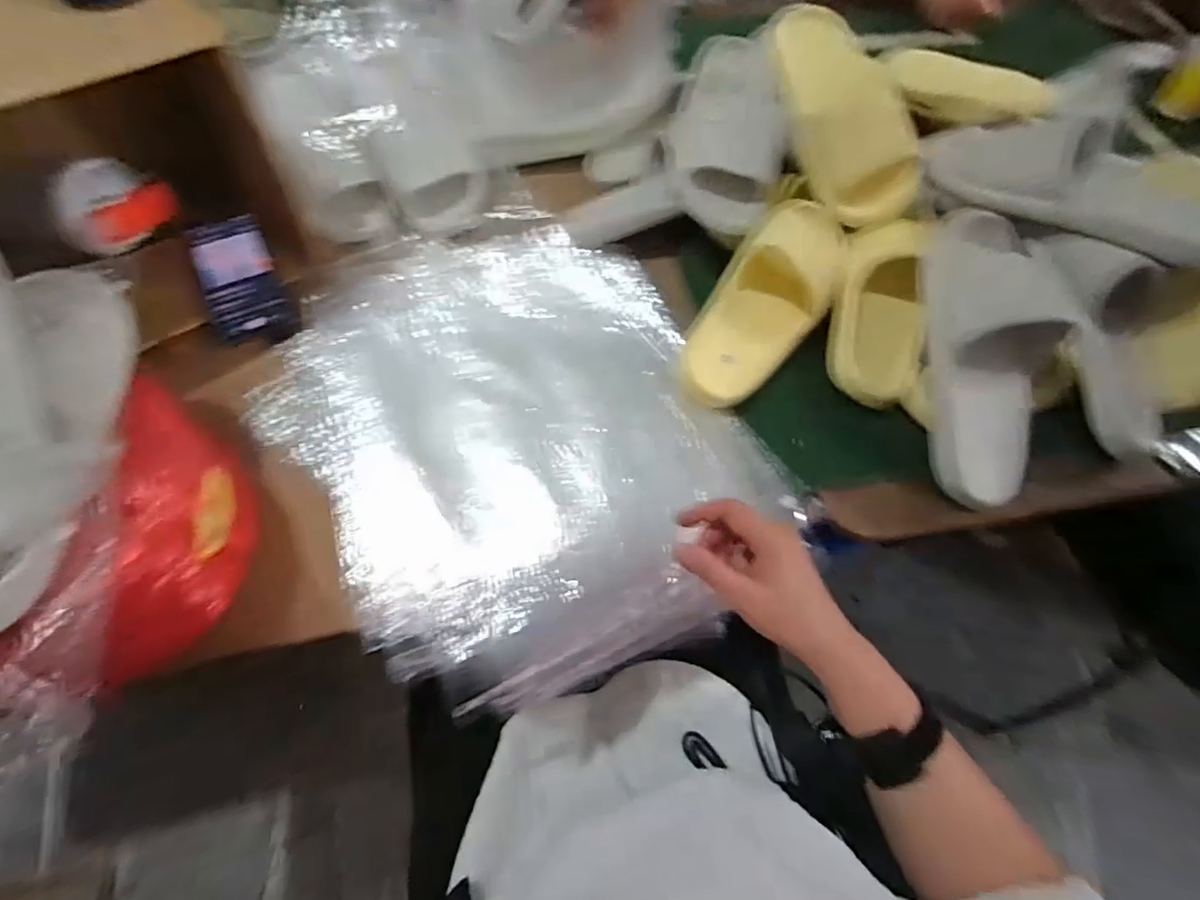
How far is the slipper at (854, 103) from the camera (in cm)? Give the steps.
Edge pixels: (802, 5), (885, 222)
Physical span parallel to the image plane ≈ 25.3 cm
Span in pixels = √((885 - 802)² + (222 - 5)²) = 232 px
Focal length ≈ 570 px
Depth = focal length · physical span / span in pixels = 570 · 25.3 / 232 = 62.2 cm
